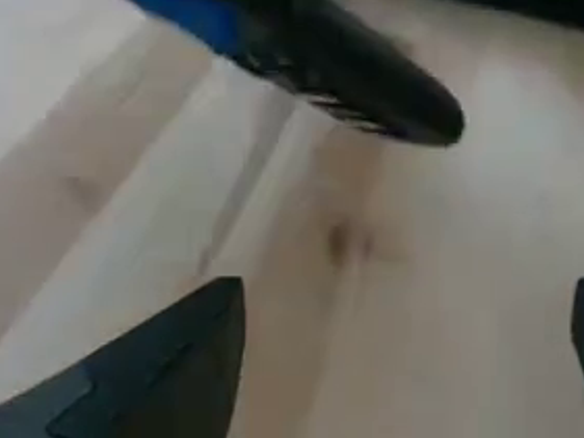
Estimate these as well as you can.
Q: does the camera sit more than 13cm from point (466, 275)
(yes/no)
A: yes
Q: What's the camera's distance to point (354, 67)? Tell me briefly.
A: 18.1cm from the camera.
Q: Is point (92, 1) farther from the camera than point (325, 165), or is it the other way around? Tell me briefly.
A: I'd go with point (92, 1).
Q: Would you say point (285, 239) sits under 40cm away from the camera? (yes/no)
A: yes
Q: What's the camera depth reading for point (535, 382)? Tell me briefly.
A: It's 19.2cm away.
